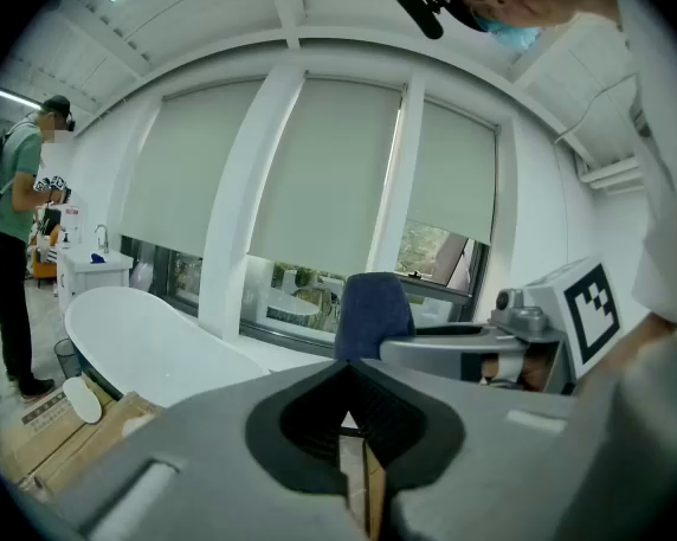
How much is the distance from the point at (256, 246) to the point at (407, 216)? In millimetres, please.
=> 1002 millimetres.
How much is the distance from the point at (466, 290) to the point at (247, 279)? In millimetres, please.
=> 1812 millimetres.
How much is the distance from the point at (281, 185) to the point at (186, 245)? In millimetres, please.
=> 849 millimetres.
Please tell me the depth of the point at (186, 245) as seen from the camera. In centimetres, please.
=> 113.2 centimetres.
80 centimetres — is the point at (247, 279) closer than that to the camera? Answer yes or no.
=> No.
